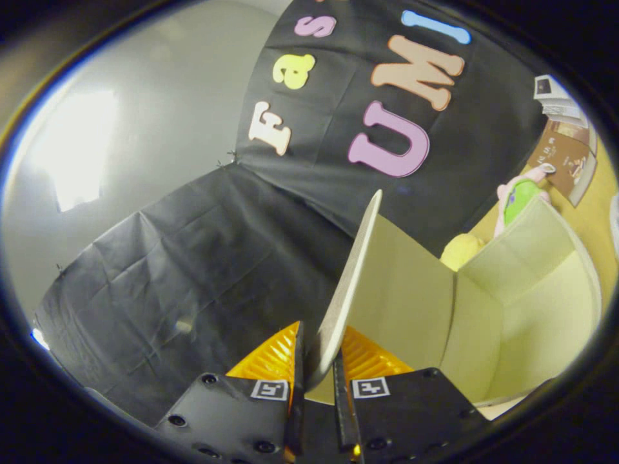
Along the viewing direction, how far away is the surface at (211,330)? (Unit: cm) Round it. Approx. 57cm
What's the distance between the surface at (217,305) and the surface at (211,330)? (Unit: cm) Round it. Approx. 11cm
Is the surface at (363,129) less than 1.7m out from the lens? Yes
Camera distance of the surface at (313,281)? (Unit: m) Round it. Approx. 0.80m
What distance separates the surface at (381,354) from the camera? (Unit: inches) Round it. Approx. 3in
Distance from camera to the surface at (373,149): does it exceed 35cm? Yes
